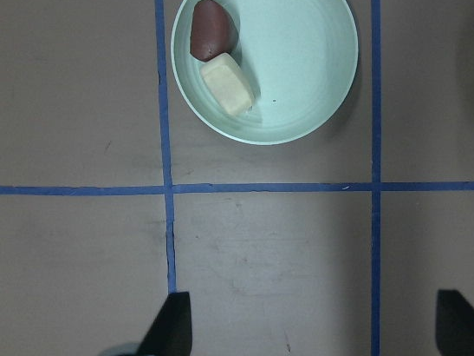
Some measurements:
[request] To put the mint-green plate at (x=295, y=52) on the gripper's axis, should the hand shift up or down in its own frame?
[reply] Up.
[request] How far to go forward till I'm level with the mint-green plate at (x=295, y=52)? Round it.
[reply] Roughly 30 cm.
